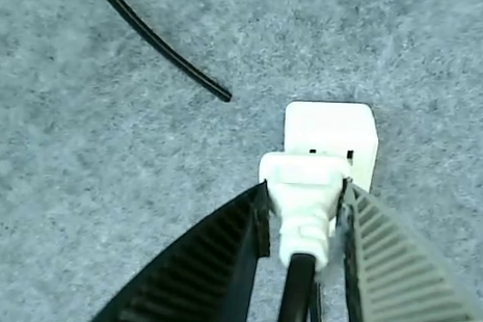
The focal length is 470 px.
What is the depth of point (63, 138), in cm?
17.2
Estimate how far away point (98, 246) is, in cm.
19.9
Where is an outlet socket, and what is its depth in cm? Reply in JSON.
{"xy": [328, 127], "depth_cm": 14.7}
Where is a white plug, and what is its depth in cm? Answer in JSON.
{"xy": [299, 176], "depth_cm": 14.0}
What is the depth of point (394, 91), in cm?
16.3
